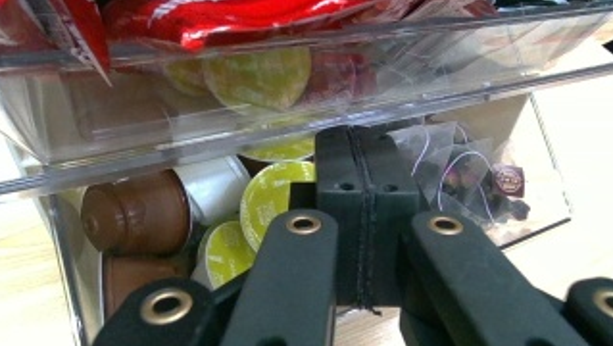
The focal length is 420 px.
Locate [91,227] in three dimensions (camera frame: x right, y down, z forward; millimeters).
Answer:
(-93, 24, 185)

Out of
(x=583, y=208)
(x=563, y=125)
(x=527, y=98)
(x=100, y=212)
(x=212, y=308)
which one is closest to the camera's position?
(x=212, y=308)

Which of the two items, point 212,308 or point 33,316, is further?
point 33,316

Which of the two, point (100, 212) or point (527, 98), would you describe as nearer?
point (100, 212)

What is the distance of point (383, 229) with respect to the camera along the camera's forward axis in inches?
3.41

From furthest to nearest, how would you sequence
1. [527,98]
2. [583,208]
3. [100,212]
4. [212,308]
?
[583,208] > [527,98] > [100,212] > [212,308]

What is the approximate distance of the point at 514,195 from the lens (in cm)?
25.0

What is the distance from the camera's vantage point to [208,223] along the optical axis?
0.20 metres

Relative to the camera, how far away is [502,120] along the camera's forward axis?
26.1 cm

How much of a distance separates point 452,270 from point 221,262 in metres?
0.14

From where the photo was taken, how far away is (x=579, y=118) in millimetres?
429

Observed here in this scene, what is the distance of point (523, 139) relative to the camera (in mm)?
255

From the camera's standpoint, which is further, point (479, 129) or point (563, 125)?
point (563, 125)

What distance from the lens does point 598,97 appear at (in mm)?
458

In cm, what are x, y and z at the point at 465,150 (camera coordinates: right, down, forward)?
(9.7, -1.3, 25.0)

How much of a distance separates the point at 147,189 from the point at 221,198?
3.4 centimetres

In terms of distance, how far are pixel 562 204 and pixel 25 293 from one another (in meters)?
0.32

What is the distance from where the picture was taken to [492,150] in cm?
25.4

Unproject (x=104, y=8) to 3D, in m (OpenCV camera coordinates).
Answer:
(-0.040, -0.032, 0.083)

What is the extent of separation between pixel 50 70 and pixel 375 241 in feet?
0.23

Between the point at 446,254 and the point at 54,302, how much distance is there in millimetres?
246

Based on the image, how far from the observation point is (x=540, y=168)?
0.821 feet

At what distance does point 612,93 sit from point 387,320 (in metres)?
0.41
